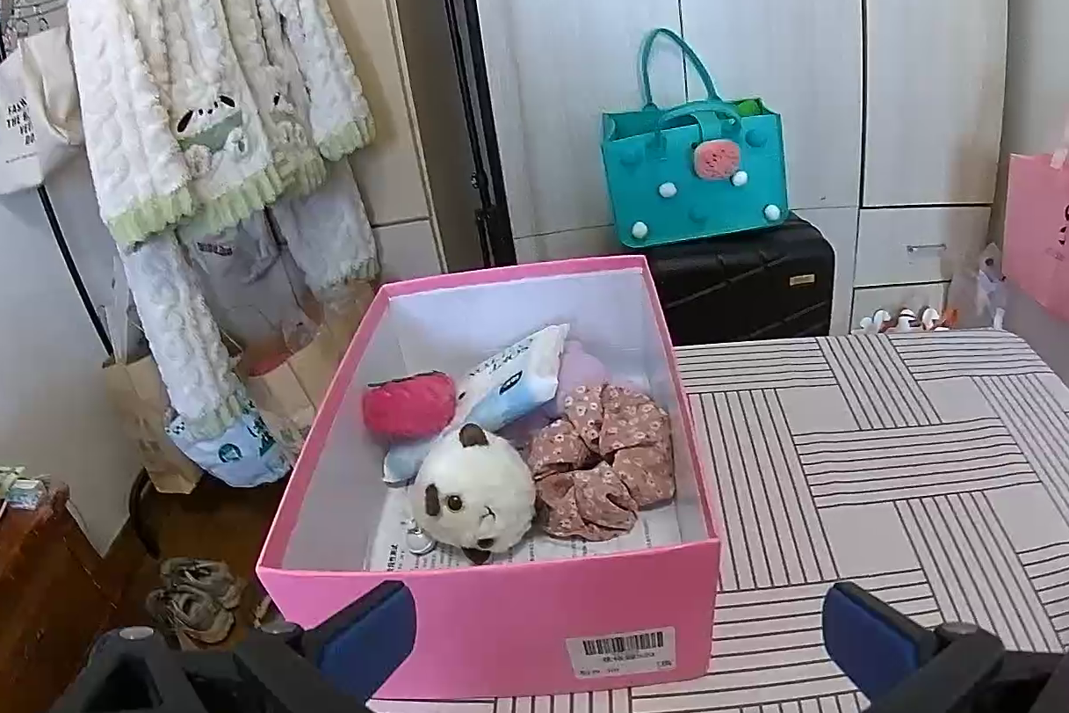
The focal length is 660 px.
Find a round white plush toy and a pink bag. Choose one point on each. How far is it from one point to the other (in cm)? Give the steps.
Round white plush toy: pixel (474, 491), depth: about 35.8 cm
Pink bag: pixel (1065, 221), depth: about 89.3 cm
Difference across the image: about 94.8 cm
Depth difference = 89.3 - 35.8 = 53.5 cm
Total distance = sqrt(difference across the image^2 + depth difference^2) = sqrt(94.8^2 + 53.5^2) = 108.9 cm
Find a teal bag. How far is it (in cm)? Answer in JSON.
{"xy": [698, 169], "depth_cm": 95.8}
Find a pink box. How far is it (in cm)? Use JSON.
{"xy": [503, 625], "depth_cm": 27.7}
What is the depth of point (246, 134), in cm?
79.0
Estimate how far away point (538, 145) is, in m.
1.10
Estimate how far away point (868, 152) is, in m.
1.14
